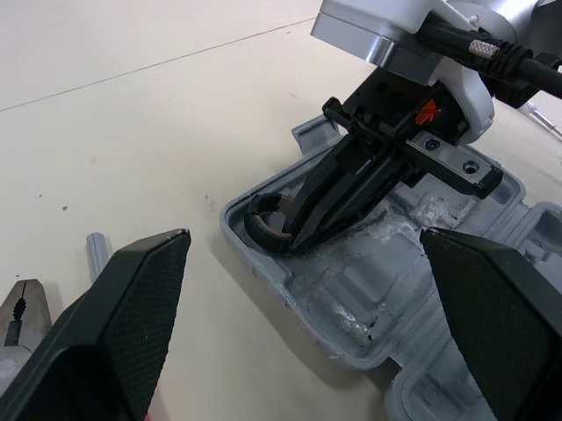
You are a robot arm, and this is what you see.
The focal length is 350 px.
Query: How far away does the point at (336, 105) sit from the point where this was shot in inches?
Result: 6.9
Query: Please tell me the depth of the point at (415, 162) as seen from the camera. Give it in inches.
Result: 6.1
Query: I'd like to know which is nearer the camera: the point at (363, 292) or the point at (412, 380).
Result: point at (412, 380)
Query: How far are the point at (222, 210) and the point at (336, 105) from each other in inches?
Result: 3.4
